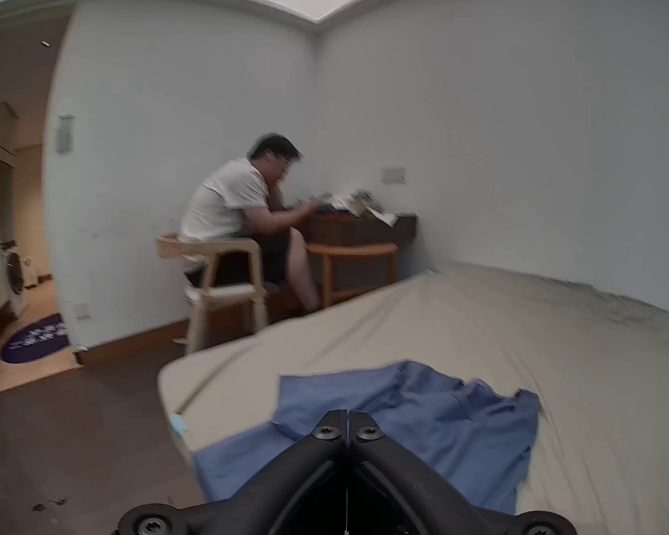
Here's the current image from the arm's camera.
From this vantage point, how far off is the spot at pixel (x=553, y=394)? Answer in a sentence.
The spot at pixel (x=553, y=394) sits 39.9 centimeters from the camera.
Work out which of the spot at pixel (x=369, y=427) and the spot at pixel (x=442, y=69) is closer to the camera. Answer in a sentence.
Of the spot at pixel (x=369, y=427) and the spot at pixel (x=442, y=69), nearest the camera position is the spot at pixel (x=369, y=427).
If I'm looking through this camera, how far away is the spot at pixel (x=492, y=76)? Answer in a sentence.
From where the picture was taken, the spot at pixel (x=492, y=76) is about 112.9 centimeters away.
